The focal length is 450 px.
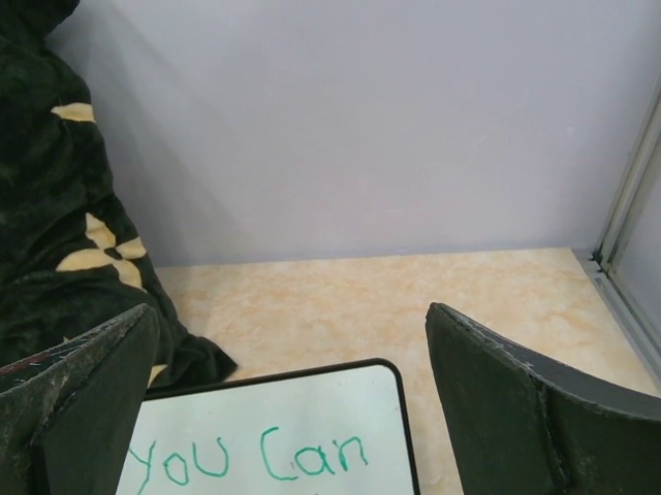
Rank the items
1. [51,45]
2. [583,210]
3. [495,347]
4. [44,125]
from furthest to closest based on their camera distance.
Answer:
[583,210], [51,45], [44,125], [495,347]

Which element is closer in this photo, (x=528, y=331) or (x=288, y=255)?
(x=528, y=331)

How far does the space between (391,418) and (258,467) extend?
12.8cm

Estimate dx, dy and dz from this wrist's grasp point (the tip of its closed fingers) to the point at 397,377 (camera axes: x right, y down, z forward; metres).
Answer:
(0.071, 0.093, 0.245)

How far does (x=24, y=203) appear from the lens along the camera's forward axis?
0.516 m

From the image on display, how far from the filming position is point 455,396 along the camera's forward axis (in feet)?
0.406

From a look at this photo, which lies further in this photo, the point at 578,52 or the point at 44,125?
the point at 578,52

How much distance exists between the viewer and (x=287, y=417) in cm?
39.4

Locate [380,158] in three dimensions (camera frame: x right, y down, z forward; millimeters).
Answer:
(78, -141, 711)

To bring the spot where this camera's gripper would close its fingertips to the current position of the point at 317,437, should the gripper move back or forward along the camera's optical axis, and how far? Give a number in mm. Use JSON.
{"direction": "forward", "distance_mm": 247}

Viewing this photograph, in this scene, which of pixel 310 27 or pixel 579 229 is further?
pixel 579 229

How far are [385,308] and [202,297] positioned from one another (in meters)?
0.313

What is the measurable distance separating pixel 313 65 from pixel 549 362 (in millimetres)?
604

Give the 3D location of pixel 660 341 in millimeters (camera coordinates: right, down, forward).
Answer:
(461, 132, 646)

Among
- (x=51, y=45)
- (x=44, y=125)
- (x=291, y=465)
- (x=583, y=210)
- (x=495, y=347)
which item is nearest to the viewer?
(x=495, y=347)

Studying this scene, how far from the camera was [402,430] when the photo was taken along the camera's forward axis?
397mm

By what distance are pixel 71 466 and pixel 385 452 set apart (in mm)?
355

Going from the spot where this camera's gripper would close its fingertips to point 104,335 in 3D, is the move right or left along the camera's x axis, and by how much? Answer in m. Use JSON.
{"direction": "left", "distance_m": 0.041}

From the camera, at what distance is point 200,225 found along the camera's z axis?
0.794 meters

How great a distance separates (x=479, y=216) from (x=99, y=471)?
0.747m

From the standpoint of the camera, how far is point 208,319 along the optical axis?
0.723m

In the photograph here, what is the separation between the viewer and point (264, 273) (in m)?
0.801

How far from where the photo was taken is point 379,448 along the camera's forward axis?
1.305 ft

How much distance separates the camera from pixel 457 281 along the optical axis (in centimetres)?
74.9

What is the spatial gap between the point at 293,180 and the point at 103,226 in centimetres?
29.9

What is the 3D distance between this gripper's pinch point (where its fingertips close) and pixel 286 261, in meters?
0.681

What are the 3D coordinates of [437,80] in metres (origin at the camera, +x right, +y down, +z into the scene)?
(0.150, -0.235, 0.639)
